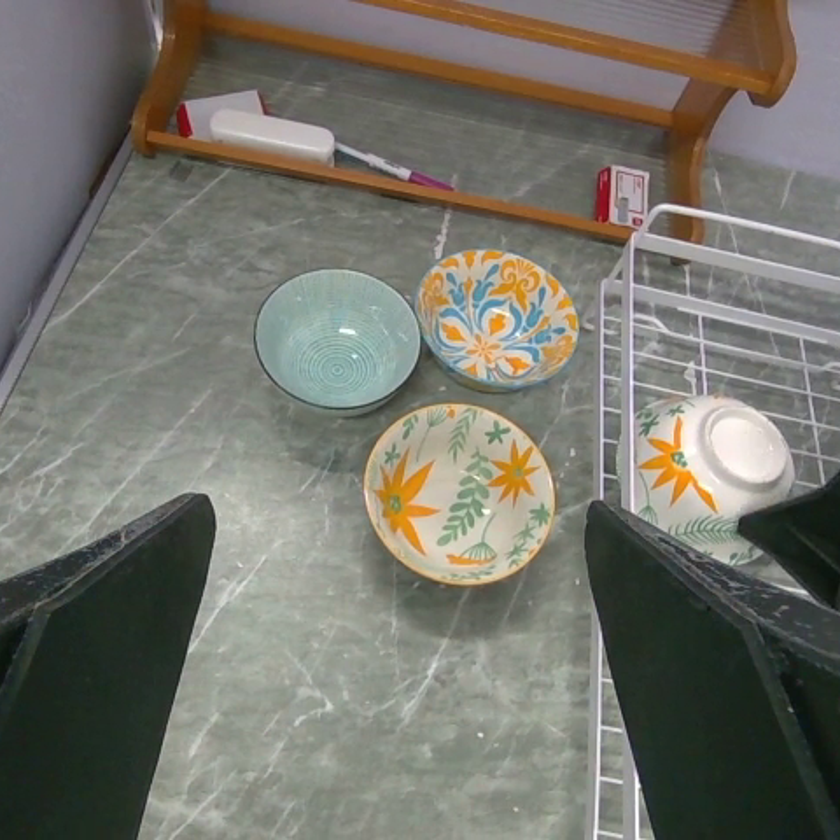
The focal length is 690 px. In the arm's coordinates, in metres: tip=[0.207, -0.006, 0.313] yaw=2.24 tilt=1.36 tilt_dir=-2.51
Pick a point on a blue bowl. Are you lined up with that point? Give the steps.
Blue bowl: pixel (336, 331)
Going straight down, the gripper lands at: (333, 687)
Error right in the image ~ -0.013 m
Error up in the image ~ 0.237 m
Image right, in the arm's axes = (cos(yaw), sin(yaw)) = (cos(2.24), sin(2.24)) = (-0.620, 0.784)
Image up, in the arm's axes = (-sin(yaw), cos(yaw)) = (-0.784, -0.620)
Move = error right * image right + error up * image up = -0.013 * (-0.620, 0.784) + 0.237 * (-0.784, -0.620) = (-0.178, -0.157) m
Target = tip + move = (0.207, -0.006) + (-0.178, -0.157) = (0.029, -0.163) m
Distance to move = sqrt((-0.178)**2 + (-0.157)**2) = 0.237 m
Lined up (within 0.02 m)? 0.237 >= 0.02, so no
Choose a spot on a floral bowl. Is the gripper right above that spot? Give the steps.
Floral bowl: pixel (499, 322)
Going straight down, the gripper lands at: (333, 687)
Error right in the image ~ 0.115 m
Error up in the image ~ 0.274 m
Image right, in the arm's axes = (cos(yaw), sin(yaw)) = (cos(2.24), sin(2.24)) = (-0.620, 0.784)
Image up, in the arm's axes = (-sin(yaw), cos(yaw)) = (-0.784, -0.620)
Move = error right * image right + error up * image up = 0.115 * (-0.620, 0.784) + 0.274 * (-0.784, -0.620) = (-0.286, -0.080) m
Target = tip + move = (0.207, -0.006) + (-0.286, -0.080) = (-0.079, -0.086) m
Distance to move = sqrt((-0.286)**2 + (-0.080)**2) = 0.297 m
Lined up (within 0.02 m)? 0.297 >= 0.02, so no
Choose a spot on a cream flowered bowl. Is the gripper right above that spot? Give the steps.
Cream flowered bowl: pixel (461, 494)
Going straight down, the gripper lands at: (333, 687)
Error right in the image ~ 0.080 m
Error up in the image ~ 0.127 m
Image right, in the arm's axes = (cos(yaw), sin(yaw)) = (cos(2.24), sin(2.24)) = (-0.620, 0.784)
Image up, in the arm's axes = (-sin(yaw), cos(yaw)) = (-0.784, -0.620)
Move = error right * image right + error up * image up = 0.080 * (-0.620, 0.784) + 0.127 * (-0.784, -0.620) = (-0.149, -0.016) m
Target = tip + move = (0.207, -0.006) + (-0.149, -0.016) = (0.058, -0.022) m
Distance to move = sqrt((-0.149)**2 + (-0.016)**2) = 0.150 m
Lined up (within 0.02 m)? 0.150 >= 0.02, so no
